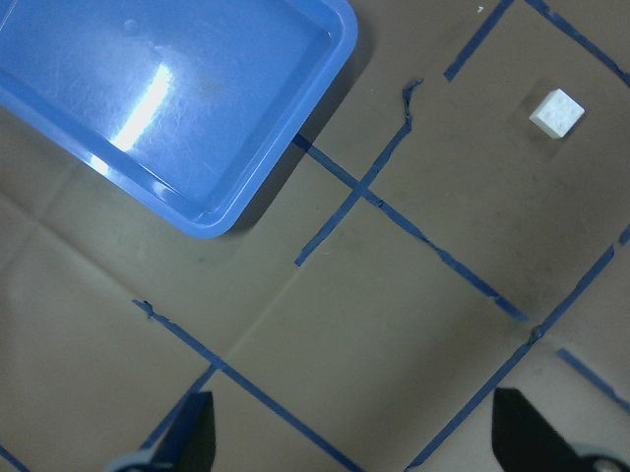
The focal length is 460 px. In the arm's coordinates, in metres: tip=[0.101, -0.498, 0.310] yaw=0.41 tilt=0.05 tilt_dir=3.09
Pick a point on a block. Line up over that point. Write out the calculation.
Block: pixel (556, 115)
Spot straight below the gripper: (342, 269)
Error right in the image ≈ 0.201 m
Error up in the image ≈ 0.147 m
Image right, in the arm's axes = (cos(yaw), sin(yaw)) = (cos(0.41), sin(0.41)) = (0.917, 0.399)
Image up, in the arm's axes = (-sin(yaw), cos(yaw)) = (-0.399, 0.917)
Move = error right × image right + error up × image up = 0.201 × (0.917, 0.399) + 0.147 × (-0.399, 0.917) = (0.126, 0.215) m
Target = tip + move = (0.101, -0.498) + (0.126, 0.215) = (0.227, -0.283) m
Distance to move = √(0.126² + 0.215²) = 0.249 m
Lined up to begin with (within 0.02 m)? 0.249 ≥ 0.02, so no
